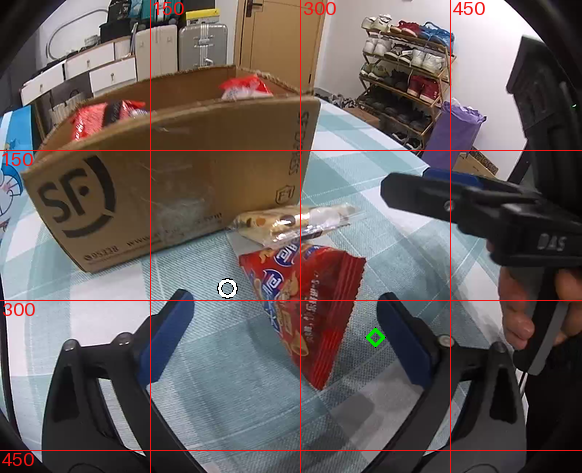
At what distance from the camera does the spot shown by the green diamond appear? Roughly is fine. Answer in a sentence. The spot shown by the green diamond sits about 18 cm away.
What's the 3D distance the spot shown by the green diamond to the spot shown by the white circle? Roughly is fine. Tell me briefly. ~15 cm
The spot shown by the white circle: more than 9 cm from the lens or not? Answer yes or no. yes
